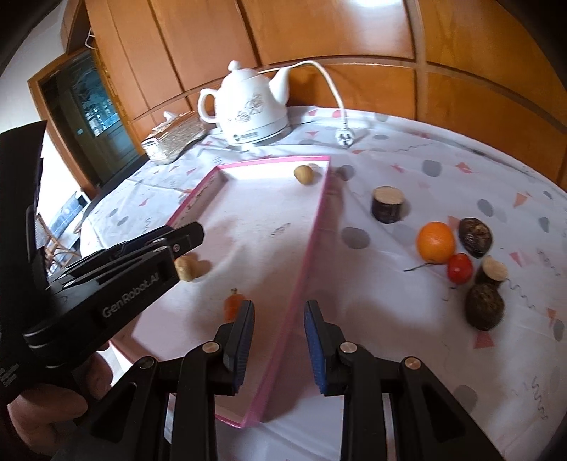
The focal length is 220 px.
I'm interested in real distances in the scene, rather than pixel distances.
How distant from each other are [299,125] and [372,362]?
0.500m

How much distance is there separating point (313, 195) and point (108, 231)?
44.0 centimetres

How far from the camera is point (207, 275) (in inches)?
8.59

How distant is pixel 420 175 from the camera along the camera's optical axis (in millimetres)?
250

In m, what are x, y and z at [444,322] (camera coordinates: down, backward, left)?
(0.062, -0.135, -0.137)

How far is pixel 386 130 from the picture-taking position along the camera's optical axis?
348 mm

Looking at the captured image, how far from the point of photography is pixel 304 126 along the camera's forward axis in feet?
1.428

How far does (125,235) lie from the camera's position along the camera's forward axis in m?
0.336

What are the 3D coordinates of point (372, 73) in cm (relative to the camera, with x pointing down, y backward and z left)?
(-34.9, -30.3, -18.8)

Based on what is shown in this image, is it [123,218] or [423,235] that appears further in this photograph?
[123,218]

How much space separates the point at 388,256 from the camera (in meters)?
0.186

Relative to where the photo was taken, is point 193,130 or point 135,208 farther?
point 193,130

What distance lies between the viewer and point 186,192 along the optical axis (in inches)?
14.27

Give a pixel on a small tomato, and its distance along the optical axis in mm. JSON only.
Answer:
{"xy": [460, 268], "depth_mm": 143}

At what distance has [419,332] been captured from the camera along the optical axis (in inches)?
5.39

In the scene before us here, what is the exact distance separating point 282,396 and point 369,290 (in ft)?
0.358

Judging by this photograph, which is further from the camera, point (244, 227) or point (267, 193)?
point (267, 193)

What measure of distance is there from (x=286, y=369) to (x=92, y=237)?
53.9 centimetres
